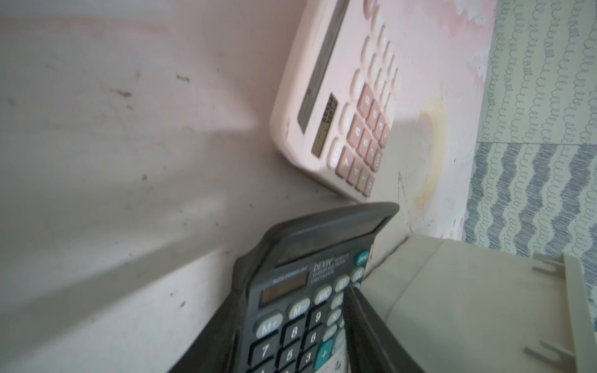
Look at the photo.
The additional distance from the camera to pixel (497, 127), beyond pixel (526, 262), is 35 cm.
The estimated distance from pixel (497, 127) to pixel (133, 93) is 77 cm.
The depth of pixel (150, 129) is 8 cm.
The camera's distance to pixel (317, 109) comes out to 10 cm.
The range from the camera to pixel (123, 247) is 8 cm.
The estimated depth of pixel (90, 39) from the camera is 7 cm.
Along the camera's viewing axis, pixel (133, 93) is 8 cm out.
